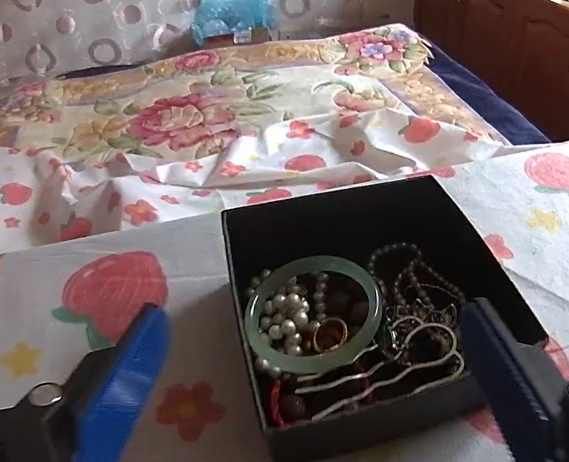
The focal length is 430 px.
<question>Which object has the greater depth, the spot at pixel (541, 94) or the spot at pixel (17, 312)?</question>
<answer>The spot at pixel (541, 94)</answer>
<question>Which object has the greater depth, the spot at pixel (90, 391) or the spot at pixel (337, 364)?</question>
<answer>The spot at pixel (337, 364)</answer>
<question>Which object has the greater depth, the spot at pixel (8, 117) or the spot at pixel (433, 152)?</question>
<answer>The spot at pixel (8, 117)</answer>
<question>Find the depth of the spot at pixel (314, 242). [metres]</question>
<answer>~0.253 m</answer>
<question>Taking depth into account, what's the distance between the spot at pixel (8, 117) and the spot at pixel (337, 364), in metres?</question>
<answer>~1.180 m</answer>
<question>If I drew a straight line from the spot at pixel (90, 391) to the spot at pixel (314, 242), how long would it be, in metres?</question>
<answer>~0.187 m</answer>
